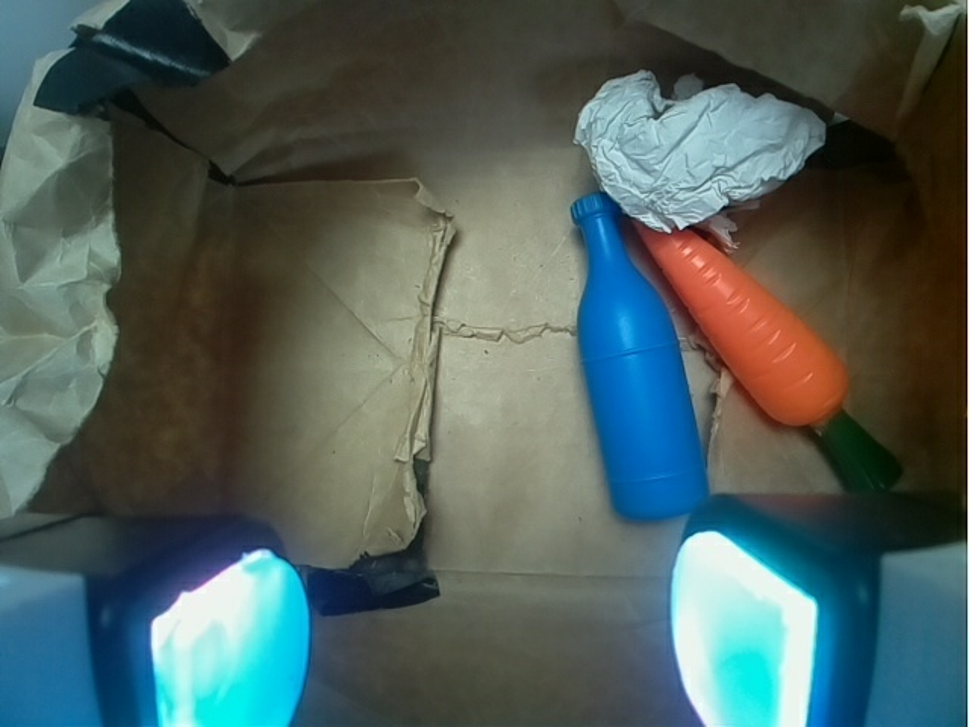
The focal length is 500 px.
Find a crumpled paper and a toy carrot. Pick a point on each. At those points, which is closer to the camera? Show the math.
Crumpled paper: pixel (689, 144), depth: about 13.7 cm
Toy carrot: pixel (750, 336), depth: about 15.8 cm
Depths: 13.7 < 15.8
Answer: crumpled paper
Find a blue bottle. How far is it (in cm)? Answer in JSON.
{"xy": [639, 379], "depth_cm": 15.8}
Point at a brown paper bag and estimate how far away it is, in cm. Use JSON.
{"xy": [303, 379], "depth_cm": 19.8}
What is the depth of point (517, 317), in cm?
19.2
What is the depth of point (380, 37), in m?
0.153
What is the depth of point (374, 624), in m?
0.174
